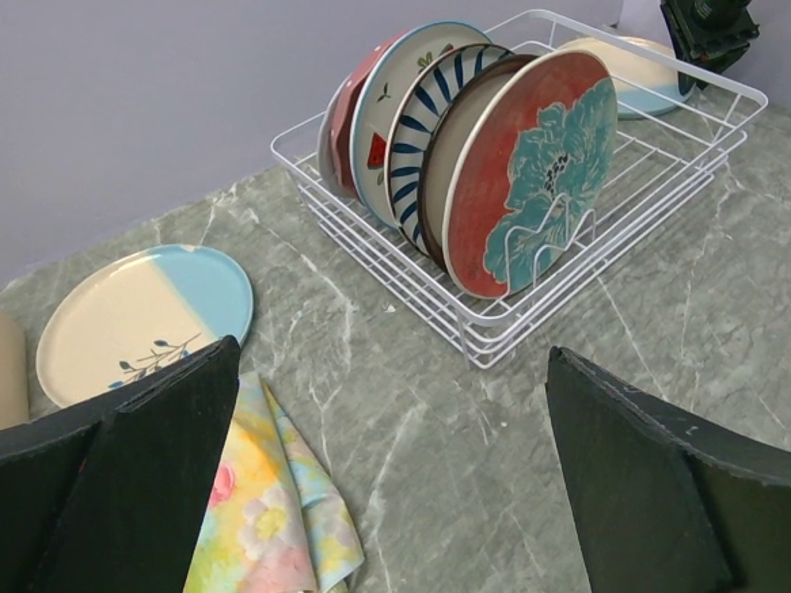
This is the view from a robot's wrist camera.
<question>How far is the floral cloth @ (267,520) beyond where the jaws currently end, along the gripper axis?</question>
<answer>0.027 m</answer>
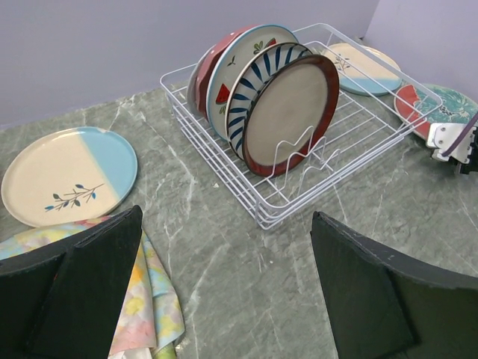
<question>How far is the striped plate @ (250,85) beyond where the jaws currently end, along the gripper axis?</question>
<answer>0.300 m</answer>
